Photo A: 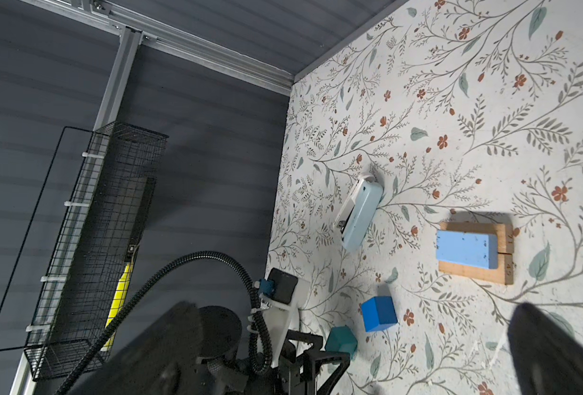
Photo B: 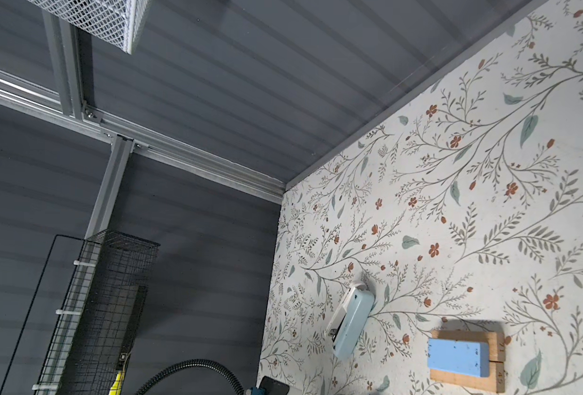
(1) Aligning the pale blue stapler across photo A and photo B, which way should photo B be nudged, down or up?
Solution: up
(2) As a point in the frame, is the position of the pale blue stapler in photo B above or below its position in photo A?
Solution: below
